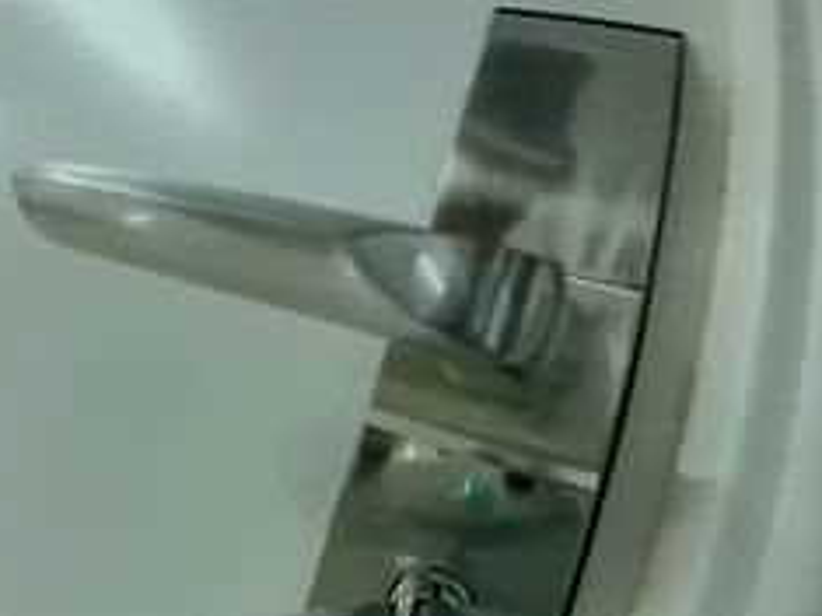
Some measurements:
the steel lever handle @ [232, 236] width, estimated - 2.0 cm
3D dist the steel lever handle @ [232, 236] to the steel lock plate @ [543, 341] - 6.1 cm
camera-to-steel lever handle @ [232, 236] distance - 9.7 cm
